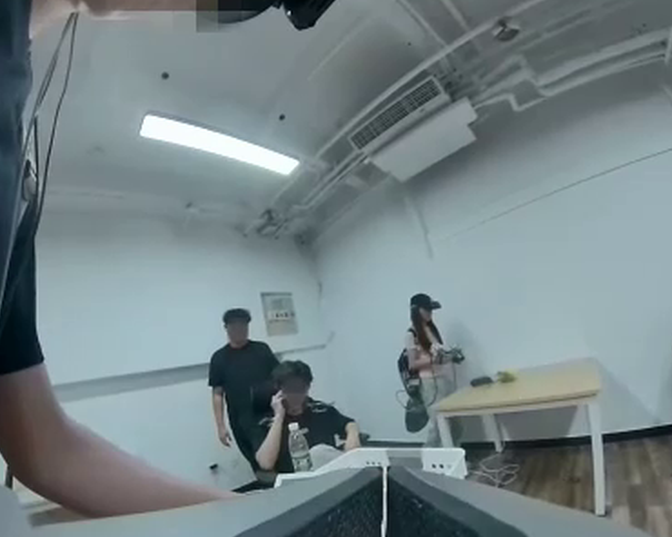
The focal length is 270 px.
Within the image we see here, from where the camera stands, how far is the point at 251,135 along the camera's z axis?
8.816 ft

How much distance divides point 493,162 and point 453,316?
1.517 meters

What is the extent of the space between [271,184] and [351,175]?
3.110 feet

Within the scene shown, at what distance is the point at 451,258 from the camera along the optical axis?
2535 mm

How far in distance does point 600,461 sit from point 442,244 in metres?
2.217

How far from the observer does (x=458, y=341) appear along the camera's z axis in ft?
7.760

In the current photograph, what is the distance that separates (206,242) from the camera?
3228 millimetres

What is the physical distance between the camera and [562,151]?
1850 mm

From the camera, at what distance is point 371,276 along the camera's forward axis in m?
3.263

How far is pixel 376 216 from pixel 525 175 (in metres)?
1.672

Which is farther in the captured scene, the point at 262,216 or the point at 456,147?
the point at 262,216

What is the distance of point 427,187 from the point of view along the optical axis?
282.3 cm

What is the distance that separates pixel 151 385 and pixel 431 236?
3103 mm

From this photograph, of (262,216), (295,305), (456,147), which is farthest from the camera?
(295,305)

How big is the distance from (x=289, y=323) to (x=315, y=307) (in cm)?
49.0

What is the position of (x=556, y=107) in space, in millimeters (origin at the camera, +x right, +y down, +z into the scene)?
(1823, -1543, 1895)

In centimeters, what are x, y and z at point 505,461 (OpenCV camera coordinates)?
(136.6, 153.7, 160.3)

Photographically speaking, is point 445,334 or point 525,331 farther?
point 445,334

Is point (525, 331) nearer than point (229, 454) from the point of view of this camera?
Yes

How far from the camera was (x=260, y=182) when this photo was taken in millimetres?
3259

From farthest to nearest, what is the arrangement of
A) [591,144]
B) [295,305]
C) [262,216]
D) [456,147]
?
[295,305] > [262,216] > [456,147] > [591,144]

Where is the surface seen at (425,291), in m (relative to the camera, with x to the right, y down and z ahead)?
(0.908, 0.212, 2.703)

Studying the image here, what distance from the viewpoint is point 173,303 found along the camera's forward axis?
272.8 centimetres
